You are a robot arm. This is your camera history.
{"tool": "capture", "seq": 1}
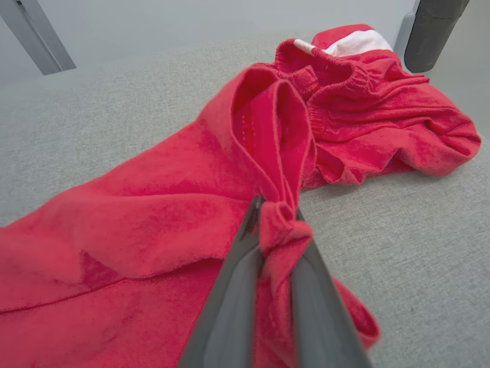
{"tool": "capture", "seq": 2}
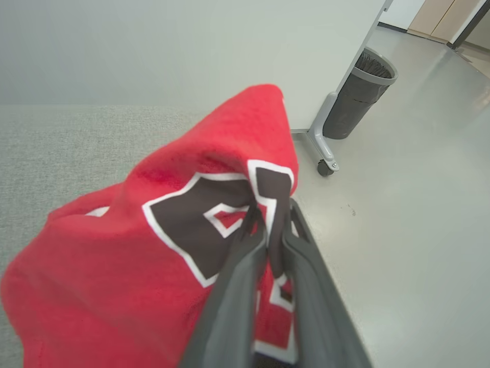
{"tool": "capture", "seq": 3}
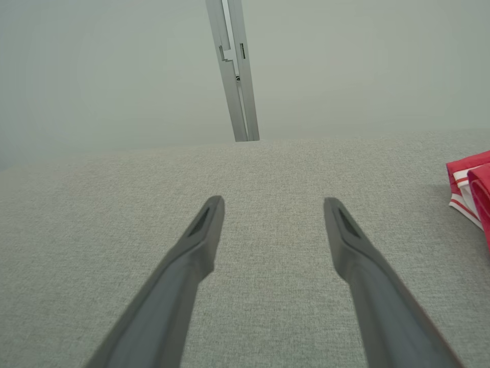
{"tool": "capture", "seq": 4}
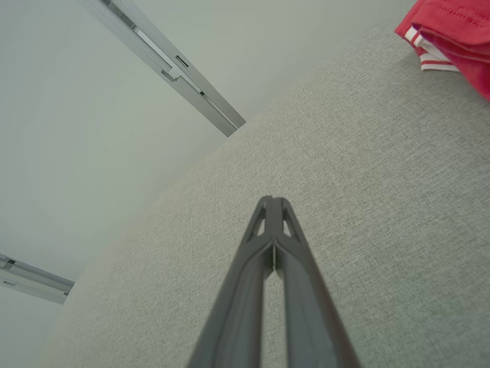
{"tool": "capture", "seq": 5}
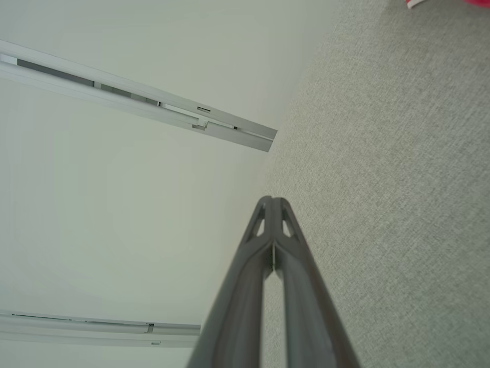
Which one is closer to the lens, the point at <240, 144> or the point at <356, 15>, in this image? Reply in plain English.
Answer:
The point at <356, 15>, I think.
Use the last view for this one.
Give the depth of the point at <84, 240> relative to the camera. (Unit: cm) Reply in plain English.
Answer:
Around 73.3cm.
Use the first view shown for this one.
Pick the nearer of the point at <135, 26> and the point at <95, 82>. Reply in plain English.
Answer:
I'd say the point at <95, 82>.
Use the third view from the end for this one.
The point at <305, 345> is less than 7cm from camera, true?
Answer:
no
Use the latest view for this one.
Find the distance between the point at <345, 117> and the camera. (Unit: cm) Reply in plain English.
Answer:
22.4cm from the camera.
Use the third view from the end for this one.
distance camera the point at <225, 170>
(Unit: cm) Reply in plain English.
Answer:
Around 36.0cm.
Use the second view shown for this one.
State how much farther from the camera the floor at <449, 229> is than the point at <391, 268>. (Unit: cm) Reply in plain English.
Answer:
It's 16.3cm deeper.
